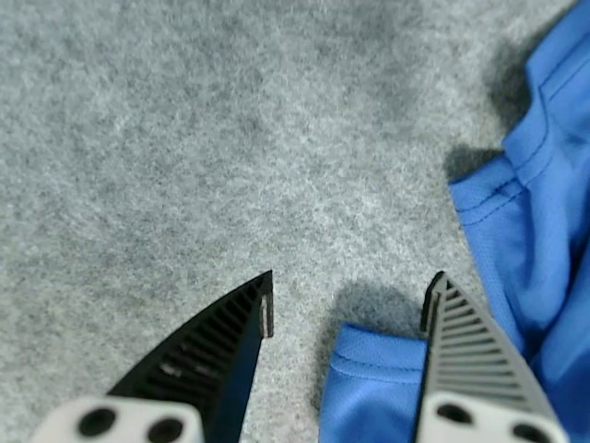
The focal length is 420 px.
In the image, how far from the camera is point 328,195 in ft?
0.508

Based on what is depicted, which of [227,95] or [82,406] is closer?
[82,406]

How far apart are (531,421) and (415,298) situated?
0.312ft

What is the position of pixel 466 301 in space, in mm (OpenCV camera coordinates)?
(46, 22, 110)

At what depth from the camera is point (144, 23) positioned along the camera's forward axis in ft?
0.455

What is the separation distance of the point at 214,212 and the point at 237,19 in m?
0.067

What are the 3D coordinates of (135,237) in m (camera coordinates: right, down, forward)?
(-0.057, 0.007, 0.156)

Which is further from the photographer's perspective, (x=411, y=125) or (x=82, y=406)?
(x=411, y=125)

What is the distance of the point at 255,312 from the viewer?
115mm

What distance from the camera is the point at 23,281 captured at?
16.2cm

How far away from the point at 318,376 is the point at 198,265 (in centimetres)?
6.7

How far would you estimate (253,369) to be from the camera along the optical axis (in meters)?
0.114

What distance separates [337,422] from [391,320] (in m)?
0.048

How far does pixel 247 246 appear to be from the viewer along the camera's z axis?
0.159 meters

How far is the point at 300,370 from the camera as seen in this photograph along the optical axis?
0.170 metres

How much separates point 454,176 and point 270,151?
0.223ft

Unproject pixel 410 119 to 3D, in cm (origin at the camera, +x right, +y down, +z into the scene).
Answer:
(4.3, -3.5, 14.8)

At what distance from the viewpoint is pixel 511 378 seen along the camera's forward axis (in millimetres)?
83

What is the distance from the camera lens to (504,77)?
145mm

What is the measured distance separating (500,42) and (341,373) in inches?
5.23
